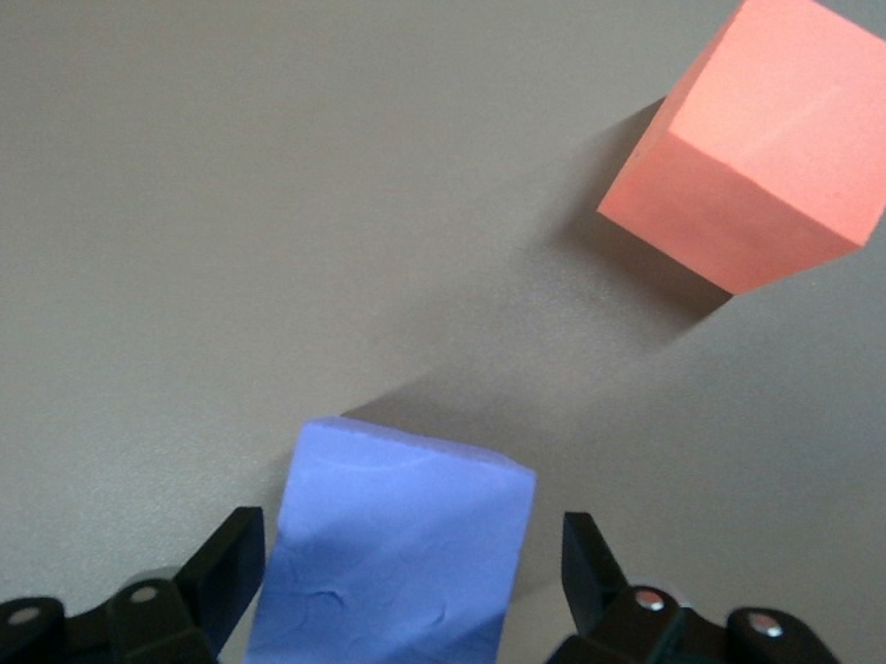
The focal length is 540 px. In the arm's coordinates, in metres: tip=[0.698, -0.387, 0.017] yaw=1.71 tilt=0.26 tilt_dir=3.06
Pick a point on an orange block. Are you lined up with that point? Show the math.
Orange block: at (755, 154)
Where the gripper would land: (413, 540)
Offset right in the image ≈ 0.093 m
Offset up in the image ≈ 0.105 m
Image right, in the arm's axes = (cos(yaw), sin(yaw)) = (cos(1.71), sin(1.71)) = (-0.139, 0.990)
Image up, in the arm's axes = (-sin(yaw), cos(yaw)) = (-0.990, -0.139)
Move = offset right × image right + offset up × image up = 0.093 × (-0.139, 0.990) + 0.105 × (-0.990, -0.139) = (-0.117, 0.077) m
Target = tip + move = (0.698, -0.387) + (-0.117, 0.077) = (0.581, -0.310) m
Length of the move = √((-0.117)² + 0.077²) = 0.140 m
Lined up (within 0.02 m)? 0.140 ≥ 0.02, so no
